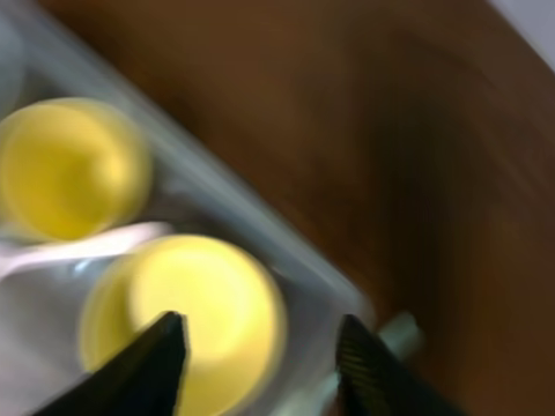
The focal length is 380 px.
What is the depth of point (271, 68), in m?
0.32
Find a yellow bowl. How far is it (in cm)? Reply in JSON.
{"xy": [192, 276], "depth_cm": 26.8}
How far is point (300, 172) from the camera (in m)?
0.33
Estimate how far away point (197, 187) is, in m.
0.30
